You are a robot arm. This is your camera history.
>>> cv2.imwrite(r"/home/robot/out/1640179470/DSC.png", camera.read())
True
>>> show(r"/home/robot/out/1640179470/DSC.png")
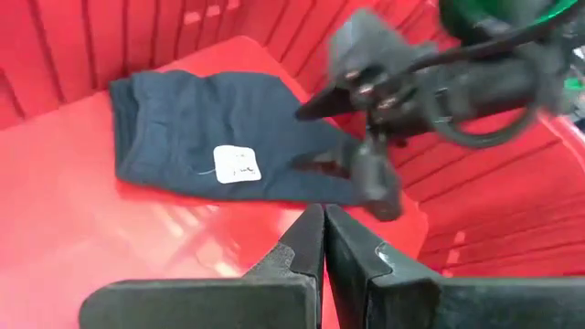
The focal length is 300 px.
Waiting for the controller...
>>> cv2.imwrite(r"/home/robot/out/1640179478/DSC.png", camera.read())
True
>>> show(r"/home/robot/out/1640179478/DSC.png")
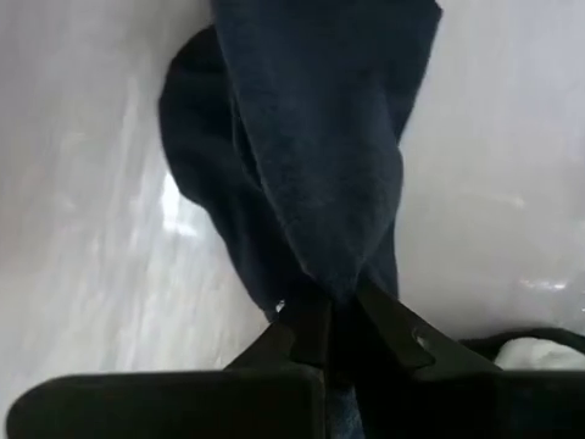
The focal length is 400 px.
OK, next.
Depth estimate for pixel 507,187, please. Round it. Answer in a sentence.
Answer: It's roughly 29 centimeters from the lens.
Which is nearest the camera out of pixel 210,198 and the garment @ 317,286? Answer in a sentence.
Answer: The garment @ 317,286 is nearer.
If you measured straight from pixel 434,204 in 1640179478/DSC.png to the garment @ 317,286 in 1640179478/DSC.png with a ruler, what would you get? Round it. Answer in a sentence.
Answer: My estimate is 22 centimeters.
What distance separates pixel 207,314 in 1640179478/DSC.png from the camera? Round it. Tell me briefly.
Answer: Approximately 28 centimeters.
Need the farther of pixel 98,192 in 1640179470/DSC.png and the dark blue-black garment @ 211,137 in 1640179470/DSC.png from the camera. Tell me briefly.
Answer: Probably the dark blue-black garment @ 211,137 in 1640179470/DSC.png.
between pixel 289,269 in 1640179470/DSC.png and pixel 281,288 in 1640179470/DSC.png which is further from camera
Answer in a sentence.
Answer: My answer is pixel 289,269 in 1640179470/DSC.png.
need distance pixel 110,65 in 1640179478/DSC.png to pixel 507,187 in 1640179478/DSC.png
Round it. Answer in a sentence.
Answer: I get 30 centimeters.
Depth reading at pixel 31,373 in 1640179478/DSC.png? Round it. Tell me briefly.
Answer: Roughly 27 centimeters from the viewpoint.
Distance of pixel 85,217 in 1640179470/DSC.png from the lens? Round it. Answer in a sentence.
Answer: That's 22 centimeters.
